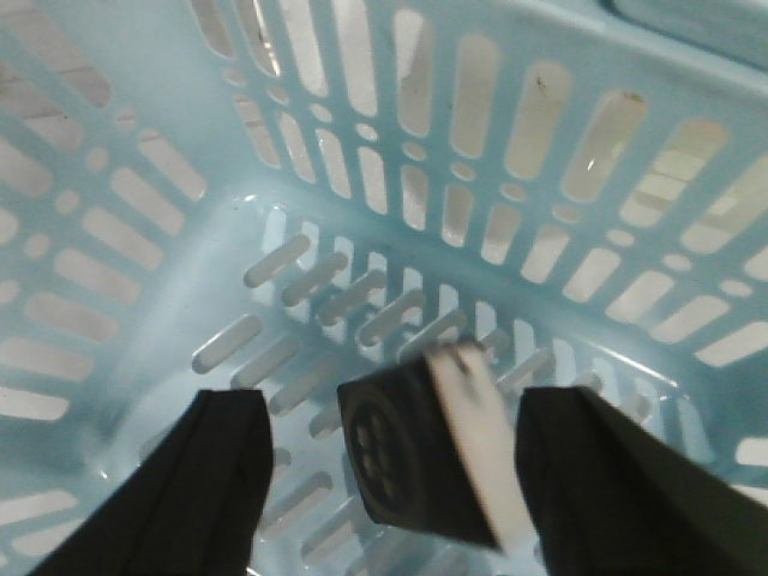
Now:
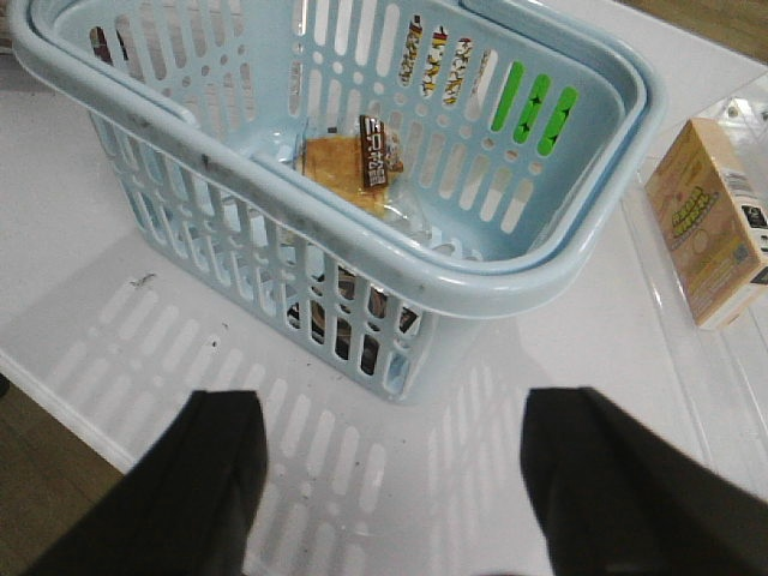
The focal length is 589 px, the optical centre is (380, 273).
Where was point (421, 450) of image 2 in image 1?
out of view
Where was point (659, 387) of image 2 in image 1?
out of view
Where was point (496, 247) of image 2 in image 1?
[685, 376]
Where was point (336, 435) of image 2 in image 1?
out of view
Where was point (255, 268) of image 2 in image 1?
out of view
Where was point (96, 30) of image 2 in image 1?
out of view
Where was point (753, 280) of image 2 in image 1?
out of view
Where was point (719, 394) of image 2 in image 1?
out of view
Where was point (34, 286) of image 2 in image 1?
out of view
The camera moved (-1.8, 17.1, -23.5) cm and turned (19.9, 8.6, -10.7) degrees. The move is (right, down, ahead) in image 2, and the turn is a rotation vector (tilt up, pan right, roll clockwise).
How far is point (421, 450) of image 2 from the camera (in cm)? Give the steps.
In image 1: out of view, so can't triangulate
Estimated depth ≈ 37.9 cm
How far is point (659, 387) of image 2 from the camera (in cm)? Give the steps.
In image 1: out of view, so can't triangulate
Estimated depth ≈ 43.0 cm
